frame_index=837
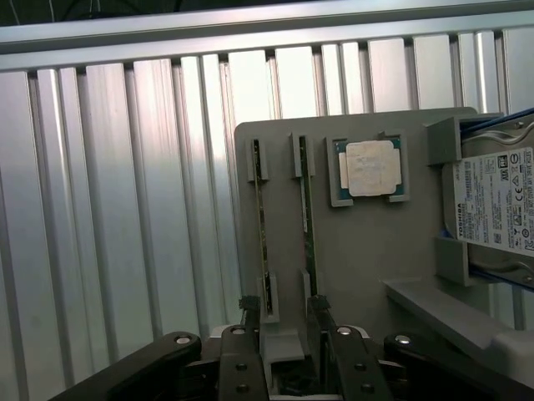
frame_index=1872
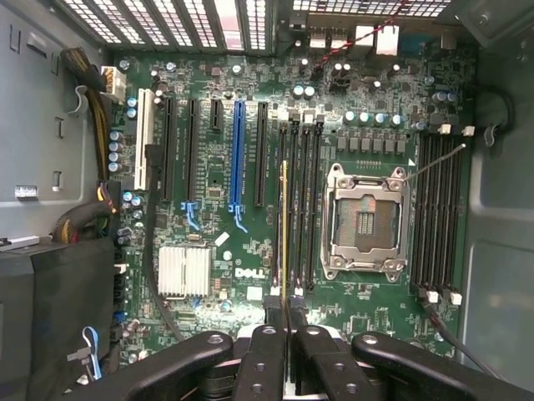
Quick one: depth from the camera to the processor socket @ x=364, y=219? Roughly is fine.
Estimated at 291 millimetres.

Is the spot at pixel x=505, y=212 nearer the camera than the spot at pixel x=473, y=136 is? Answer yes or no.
yes

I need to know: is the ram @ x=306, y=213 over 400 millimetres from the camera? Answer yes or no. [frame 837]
no

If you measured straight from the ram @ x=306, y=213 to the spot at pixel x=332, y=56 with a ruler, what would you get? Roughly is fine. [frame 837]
Approximately 138 millimetres.

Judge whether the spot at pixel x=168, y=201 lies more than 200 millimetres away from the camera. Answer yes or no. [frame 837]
yes

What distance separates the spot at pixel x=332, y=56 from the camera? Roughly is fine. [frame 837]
I'd say 280 millimetres.

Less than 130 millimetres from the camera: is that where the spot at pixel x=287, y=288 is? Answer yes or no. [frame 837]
no

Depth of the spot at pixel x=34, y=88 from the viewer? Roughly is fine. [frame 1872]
Its depth is about 207 millimetres.

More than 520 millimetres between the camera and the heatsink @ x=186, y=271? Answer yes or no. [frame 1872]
no

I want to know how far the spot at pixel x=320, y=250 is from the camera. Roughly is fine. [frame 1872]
Around 293 millimetres.

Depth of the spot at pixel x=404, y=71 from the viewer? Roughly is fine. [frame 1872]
That's 290 millimetres.

